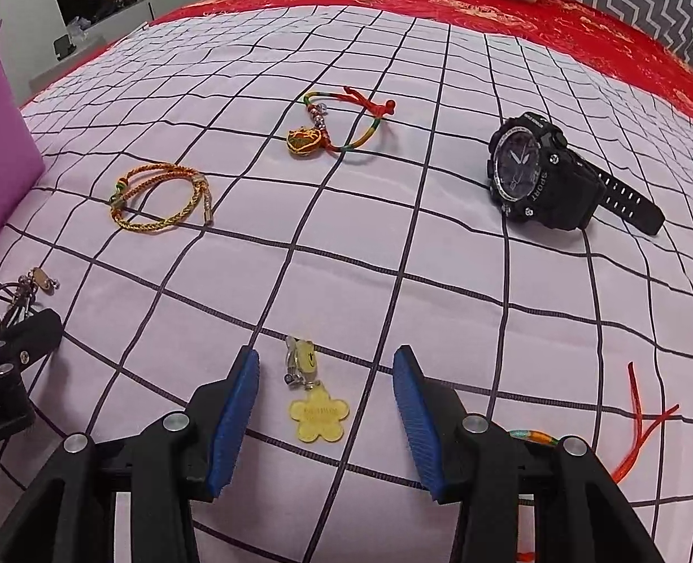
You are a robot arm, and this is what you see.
1. Which one's nearer, the spot at 552,401 or the spot at 401,123?
spot at 552,401
2. Say how far the spot at 321,1 is from the spot at 552,401. Use inches.
25.1
3. For this image, determine the depth of the spot at 446,334. Use inches.
5.0
4. Can you see whether the spot at 455,373 or the spot at 321,1 is farther from the camera?
spot at 321,1
5. I need to know: is the spot at 221,147 nearer the camera than the spot at 288,391 is?
no
6. I'm wondering how far the spot at 446,334 is from the spot at 221,147. Use inches.
6.5
